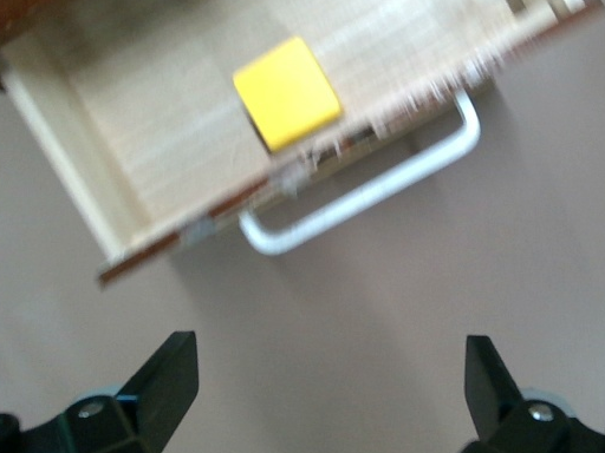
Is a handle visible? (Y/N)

Y

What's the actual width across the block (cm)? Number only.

5.1

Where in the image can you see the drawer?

(161, 96)

